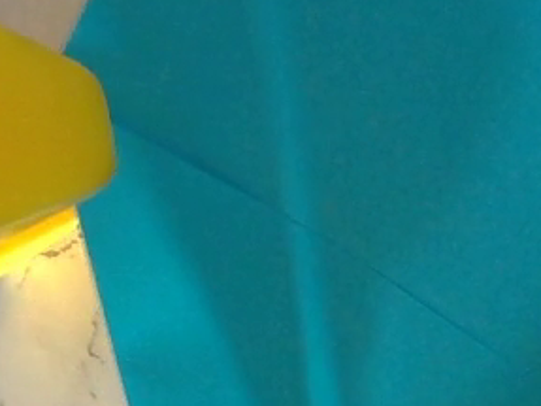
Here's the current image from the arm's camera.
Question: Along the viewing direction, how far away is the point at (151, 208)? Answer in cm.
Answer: 11.3

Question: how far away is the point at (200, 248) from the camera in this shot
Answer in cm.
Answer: 10.6

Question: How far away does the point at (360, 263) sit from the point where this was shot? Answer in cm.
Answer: 9.0

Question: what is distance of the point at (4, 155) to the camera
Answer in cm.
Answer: 8.7

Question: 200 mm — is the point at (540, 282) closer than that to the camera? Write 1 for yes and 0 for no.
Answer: 1

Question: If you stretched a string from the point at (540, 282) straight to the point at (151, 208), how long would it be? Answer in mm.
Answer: 60

